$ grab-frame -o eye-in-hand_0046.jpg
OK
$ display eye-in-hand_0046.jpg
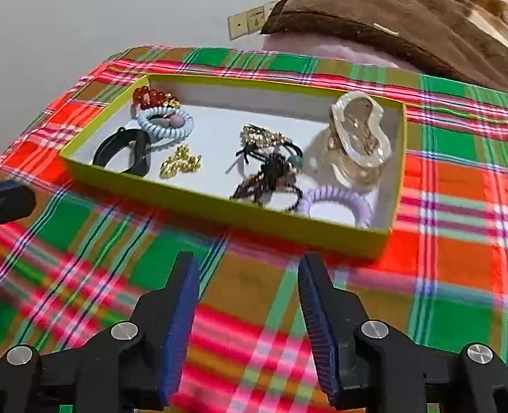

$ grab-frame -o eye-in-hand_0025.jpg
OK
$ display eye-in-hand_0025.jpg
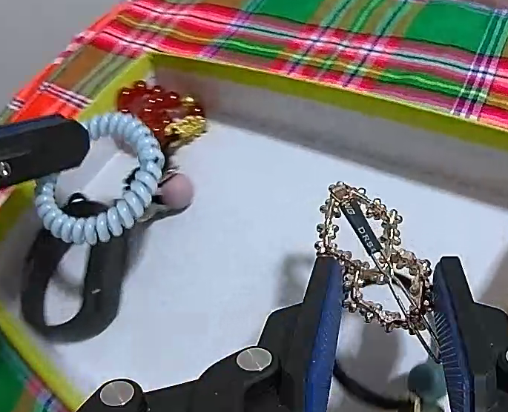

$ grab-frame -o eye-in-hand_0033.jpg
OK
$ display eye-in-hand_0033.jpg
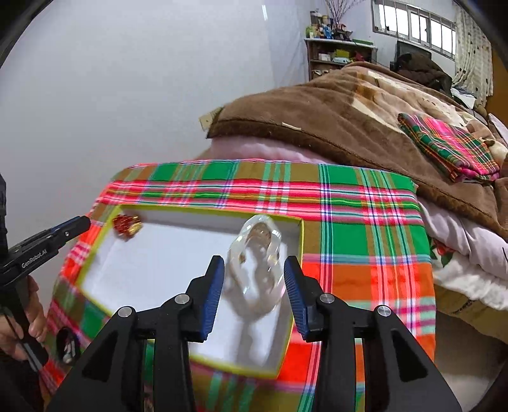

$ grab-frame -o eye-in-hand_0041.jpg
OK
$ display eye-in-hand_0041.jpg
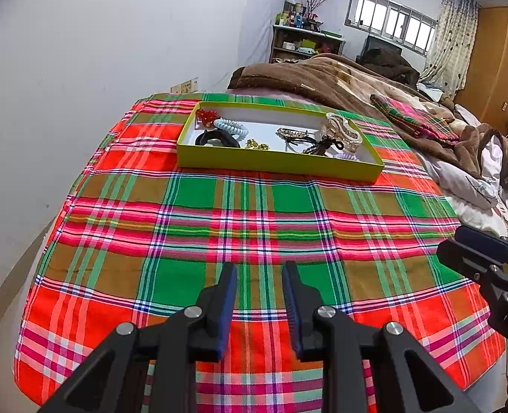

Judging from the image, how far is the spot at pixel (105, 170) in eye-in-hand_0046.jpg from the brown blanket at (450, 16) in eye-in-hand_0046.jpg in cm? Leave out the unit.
61.2
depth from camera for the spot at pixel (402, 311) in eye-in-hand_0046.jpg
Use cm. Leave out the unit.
19.7
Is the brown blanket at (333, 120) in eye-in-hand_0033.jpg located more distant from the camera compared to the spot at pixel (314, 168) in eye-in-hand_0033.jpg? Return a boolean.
true
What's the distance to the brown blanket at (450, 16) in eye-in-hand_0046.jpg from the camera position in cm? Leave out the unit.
50.1
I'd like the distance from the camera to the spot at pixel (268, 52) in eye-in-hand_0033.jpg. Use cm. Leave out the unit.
113.7
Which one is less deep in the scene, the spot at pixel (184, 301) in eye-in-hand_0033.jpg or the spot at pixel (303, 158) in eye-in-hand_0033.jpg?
spot at pixel (184, 301) in eye-in-hand_0033.jpg
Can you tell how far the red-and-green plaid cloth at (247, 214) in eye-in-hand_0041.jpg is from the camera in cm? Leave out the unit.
23.5
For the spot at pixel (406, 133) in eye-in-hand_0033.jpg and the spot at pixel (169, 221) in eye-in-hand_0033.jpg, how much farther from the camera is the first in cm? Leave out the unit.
13.7
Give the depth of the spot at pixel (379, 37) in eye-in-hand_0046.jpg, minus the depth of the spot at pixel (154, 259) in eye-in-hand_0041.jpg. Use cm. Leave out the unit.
25.1
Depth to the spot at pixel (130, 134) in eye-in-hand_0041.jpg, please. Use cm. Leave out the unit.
32.0
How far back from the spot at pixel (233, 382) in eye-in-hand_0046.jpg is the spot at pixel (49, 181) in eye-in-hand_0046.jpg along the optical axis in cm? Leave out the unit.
12.5
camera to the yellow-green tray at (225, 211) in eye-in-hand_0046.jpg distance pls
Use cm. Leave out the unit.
23.8
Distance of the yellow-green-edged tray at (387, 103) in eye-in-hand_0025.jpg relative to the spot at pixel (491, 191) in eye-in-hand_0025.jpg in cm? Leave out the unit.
5.3
